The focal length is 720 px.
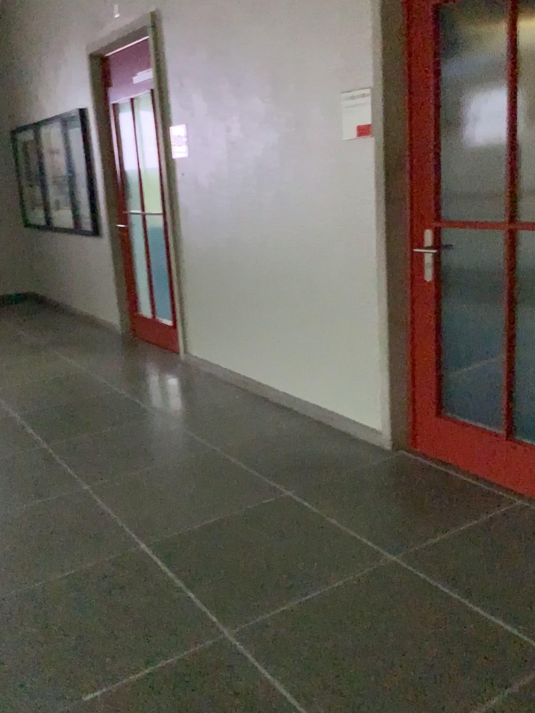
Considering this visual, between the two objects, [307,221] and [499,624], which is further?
[307,221]

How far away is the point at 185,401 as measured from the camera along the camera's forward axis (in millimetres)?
4486

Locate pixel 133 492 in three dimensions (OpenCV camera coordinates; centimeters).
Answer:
(-60, 61, 325)

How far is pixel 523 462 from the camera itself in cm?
298

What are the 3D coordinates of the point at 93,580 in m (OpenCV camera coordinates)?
(-0.62, 0.80, 2.58)

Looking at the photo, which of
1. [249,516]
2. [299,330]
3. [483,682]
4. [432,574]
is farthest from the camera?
[299,330]

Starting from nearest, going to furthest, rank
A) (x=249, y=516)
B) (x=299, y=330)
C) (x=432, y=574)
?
(x=432, y=574)
(x=249, y=516)
(x=299, y=330)

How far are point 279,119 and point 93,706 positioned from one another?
2.96m

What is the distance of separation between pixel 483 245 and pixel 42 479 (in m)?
2.72

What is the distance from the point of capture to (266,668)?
2083 mm

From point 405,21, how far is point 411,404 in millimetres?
1693

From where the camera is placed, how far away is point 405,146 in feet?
10.2

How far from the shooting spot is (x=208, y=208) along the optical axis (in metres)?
4.70

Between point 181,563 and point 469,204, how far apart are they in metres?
2.69

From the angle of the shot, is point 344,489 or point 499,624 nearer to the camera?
point 499,624

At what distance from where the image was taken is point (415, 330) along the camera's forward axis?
129 inches

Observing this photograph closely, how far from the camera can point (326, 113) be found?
3501 mm

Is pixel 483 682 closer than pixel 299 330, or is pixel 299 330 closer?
pixel 483 682

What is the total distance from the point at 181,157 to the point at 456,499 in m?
3.09

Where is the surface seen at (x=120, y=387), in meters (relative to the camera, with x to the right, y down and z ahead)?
(-0.99, 0.21, 4.83)

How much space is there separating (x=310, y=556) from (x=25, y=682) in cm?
104

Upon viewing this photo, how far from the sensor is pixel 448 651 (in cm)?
210

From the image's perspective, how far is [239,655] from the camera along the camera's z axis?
84.6 inches
